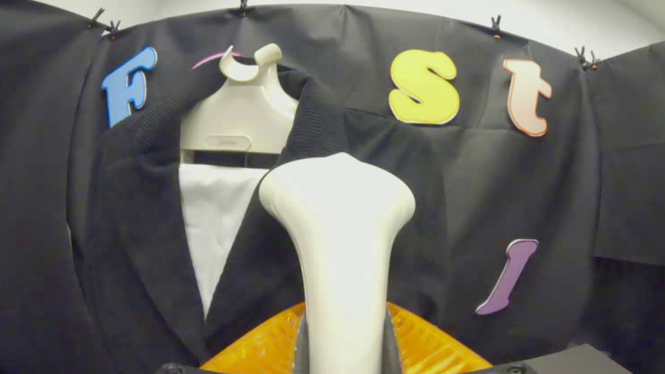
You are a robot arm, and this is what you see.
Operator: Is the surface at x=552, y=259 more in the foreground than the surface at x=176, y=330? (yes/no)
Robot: No
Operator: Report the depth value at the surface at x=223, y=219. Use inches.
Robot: 9 inches
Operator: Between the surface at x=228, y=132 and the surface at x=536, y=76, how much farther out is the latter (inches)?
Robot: 15 inches
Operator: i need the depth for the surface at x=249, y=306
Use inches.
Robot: 8 inches
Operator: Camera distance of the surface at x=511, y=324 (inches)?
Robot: 28 inches
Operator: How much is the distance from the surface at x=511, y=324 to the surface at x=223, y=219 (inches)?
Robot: 37 inches
